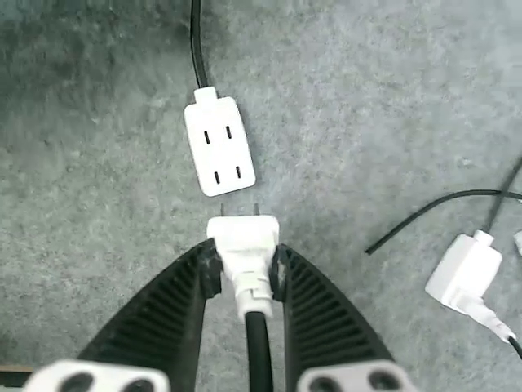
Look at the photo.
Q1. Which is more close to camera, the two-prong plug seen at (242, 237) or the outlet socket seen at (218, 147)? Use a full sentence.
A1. Measured from the camera, the closer of the two-prong plug seen at (242, 237) and the outlet socket seen at (218, 147) is the two-prong plug.

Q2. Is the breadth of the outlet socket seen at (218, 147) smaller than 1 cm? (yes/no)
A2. No

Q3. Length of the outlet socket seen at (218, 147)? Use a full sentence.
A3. Along its longest axis, the outlet socket seen at (218, 147) measures 5.7 cm.

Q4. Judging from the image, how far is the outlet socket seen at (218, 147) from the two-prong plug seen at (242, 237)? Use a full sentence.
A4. The Euclidean distance from the outlet socket seen at (218, 147) to the two-prong plug seen at (242, 237) measures 8.1 cm.

